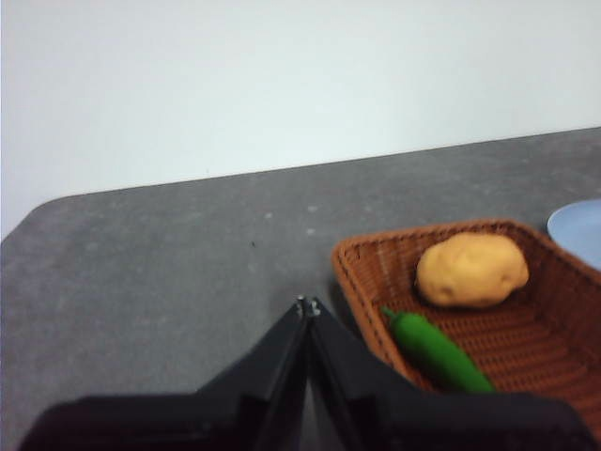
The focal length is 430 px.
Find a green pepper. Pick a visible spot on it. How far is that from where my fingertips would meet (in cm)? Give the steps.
Where the fingertips would meet: pixel (311, 328), depth ≈ 12.3 cm
Green pepper: pixel (438, 350), depth ≈ 29.9 cm
Forward = object depth - fingertip depth = 29.9 - 12.3 = 17.6 cm
Right of the fingertips ≈ 9.0 cm
Down from the fingertips ≈ 5.8 cm
Total distance = sqrt(forward^2 + right^2 + down^2) = sqrt(17.6^2 + 9.0^2 + 5.8^2) = 20.6 cm
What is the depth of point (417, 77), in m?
0.79
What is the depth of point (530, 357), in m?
0.33
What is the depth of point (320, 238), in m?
0.55
